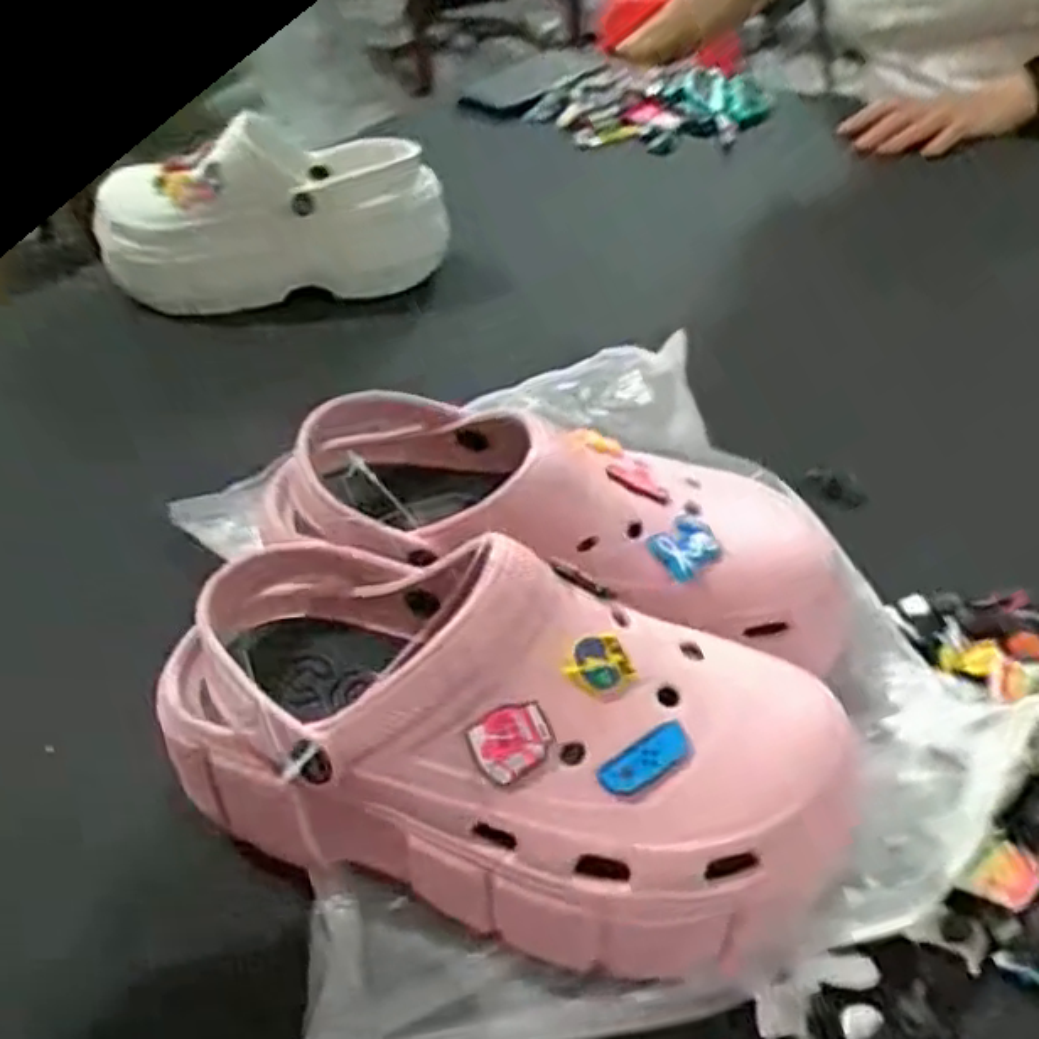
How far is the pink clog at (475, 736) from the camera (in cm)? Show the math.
Endpoints: (192, 612), (846, 863)
True size ≈ 25.5 cm
Size in pixels = √((846 - 192)² + (863 - 612)²) = 701 px
Focal length ≈ 990 px
Depth = focal length · true size / size in pixels = 990 · 25.5 / 701 = 36.0 cm
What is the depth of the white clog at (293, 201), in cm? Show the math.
Endpoints: (93, 233), (444, 197)
True size ≈ 25.3 cm
Size in pixels = √((444 - 93)² + (233 - 197)²) = 353 px
Depth = focal length · true size / size in pixels = 990 · 25.3 / 353 = 71.0 cm
